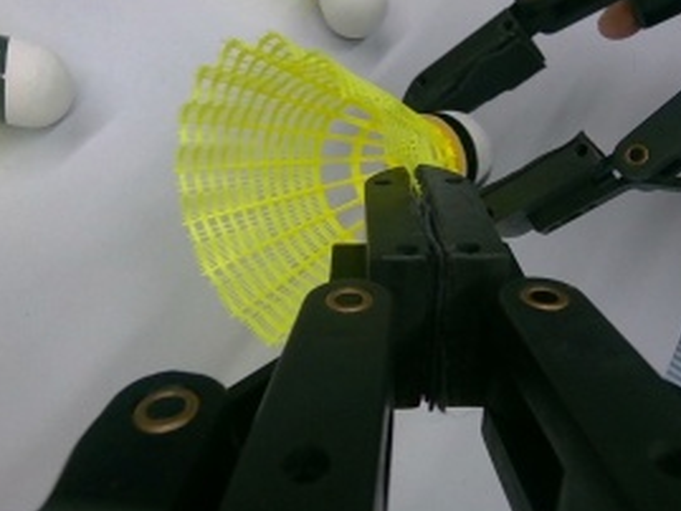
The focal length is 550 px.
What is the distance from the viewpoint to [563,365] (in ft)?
0.21

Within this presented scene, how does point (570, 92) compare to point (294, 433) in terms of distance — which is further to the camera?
point (570, 92)

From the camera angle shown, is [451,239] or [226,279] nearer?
[451,239]

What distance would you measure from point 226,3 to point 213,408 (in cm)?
19.6

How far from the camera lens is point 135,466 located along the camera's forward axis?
0.06m

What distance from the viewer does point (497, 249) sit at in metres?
0.09

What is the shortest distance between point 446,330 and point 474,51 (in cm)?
9.3

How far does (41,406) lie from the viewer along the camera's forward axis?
165 millimetres

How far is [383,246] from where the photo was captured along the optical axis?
89mm

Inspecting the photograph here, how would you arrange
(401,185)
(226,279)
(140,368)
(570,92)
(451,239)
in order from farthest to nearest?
(570,92) > (140,368) > (226,279) > (401,185) > (451,239)

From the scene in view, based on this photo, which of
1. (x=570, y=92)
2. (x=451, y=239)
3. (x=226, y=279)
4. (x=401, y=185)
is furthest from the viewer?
(x=570, y=92)

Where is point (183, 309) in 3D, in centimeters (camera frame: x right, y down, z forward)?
(-5.0, 1.7, 18.0)

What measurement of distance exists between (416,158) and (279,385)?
0.282 feet

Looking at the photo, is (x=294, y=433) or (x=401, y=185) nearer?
(x=294, y=433)

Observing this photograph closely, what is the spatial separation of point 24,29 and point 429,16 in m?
0.16

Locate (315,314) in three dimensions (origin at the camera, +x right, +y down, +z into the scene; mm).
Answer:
(-3, 8, 77)

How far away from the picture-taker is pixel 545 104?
231 millimetres

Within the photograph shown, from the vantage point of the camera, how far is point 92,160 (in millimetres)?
189

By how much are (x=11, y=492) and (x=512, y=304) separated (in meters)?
0.15

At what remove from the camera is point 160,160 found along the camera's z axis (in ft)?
0.63

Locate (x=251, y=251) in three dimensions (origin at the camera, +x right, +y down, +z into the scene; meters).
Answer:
(-0.025, -0.001, 0.157)

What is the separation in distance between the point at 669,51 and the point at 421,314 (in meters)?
0.25

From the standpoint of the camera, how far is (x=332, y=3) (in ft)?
0.66
